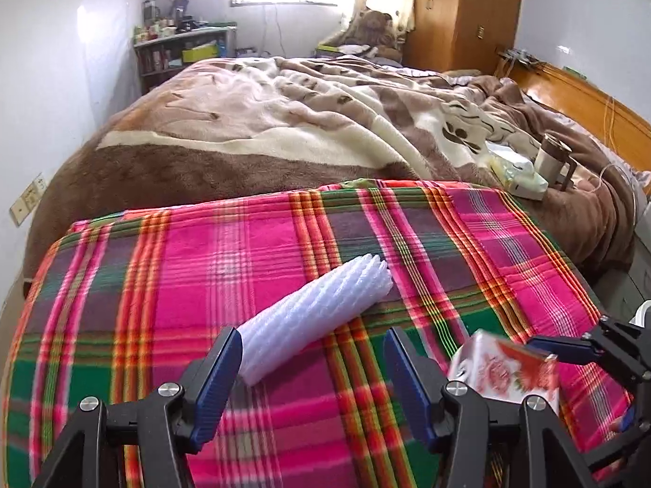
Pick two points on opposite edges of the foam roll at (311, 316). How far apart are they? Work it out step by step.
True size ≈ 3.0 cm
Endpoints: (295, 292), (324, 335)
Size in the image = sqrt((324 - 295)^2 + (335 - 292)^2) = 52 px
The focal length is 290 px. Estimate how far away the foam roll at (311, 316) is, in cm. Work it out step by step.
Distance = focal length * true size / size in the image = 290 * 3.0 / 52 = 16.7 cm
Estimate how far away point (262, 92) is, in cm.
72.7
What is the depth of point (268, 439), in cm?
13.0
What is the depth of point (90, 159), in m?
0.351
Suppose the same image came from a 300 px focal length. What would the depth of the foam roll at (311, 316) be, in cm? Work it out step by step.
Distance = focal length * true size / size in the image = 300 * 3.0 / 52 = 17.3 cm
